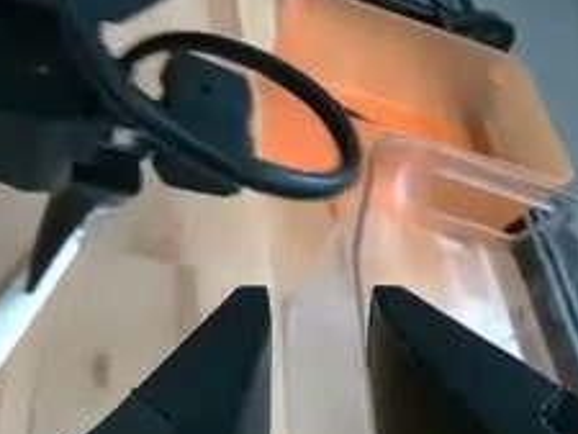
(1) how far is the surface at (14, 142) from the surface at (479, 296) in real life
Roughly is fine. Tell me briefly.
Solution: The surface at (479, 296) and the surface at (14, 142) are 348 mm apart.
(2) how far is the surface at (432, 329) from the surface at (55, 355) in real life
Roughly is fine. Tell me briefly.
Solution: The surface at (55, 355) and the surface at (432, 329) are 297 mm apart.
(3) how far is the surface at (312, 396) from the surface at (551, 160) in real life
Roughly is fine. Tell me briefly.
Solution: The surface at (551, 160) and the surface at (312, 396) are 240 mm apart.
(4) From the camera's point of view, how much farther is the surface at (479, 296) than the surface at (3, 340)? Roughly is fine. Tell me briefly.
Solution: The surface at (479, 296) is farther from the camera than the surface at (3, 340) by 172 mm.
